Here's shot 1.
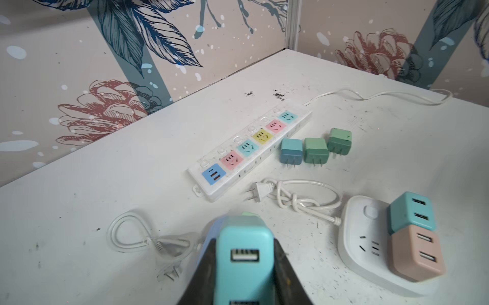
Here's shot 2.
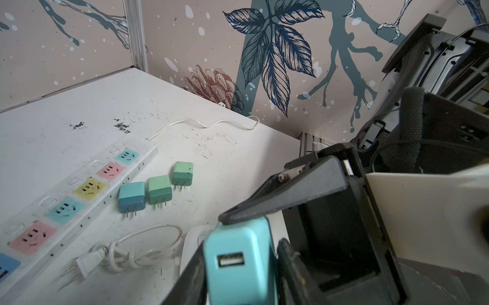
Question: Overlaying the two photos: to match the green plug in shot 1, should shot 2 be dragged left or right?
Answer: right

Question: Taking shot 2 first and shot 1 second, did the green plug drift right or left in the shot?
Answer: right

